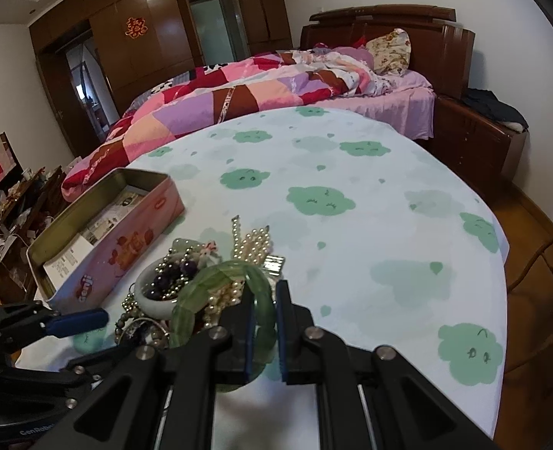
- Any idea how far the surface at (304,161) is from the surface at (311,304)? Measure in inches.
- Around 7.7 inches, point to point.
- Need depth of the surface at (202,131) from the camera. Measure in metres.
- The surface at (202,131) sits about 0.440 metres away.
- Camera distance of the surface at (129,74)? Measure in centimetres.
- 218.3 centimetres.
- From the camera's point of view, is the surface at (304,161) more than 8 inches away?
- yes
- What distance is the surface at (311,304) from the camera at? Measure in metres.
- Approximately 0.159 metres.
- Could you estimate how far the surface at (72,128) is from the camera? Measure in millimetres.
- About 2273 millimetres from the camera.
